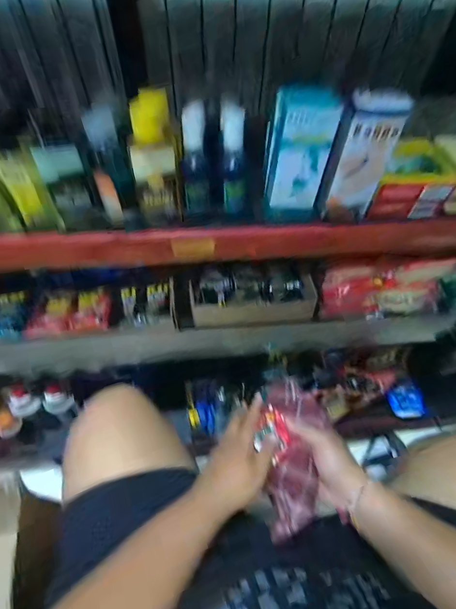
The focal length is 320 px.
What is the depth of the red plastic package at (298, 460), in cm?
45.5
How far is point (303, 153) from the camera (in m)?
0.312
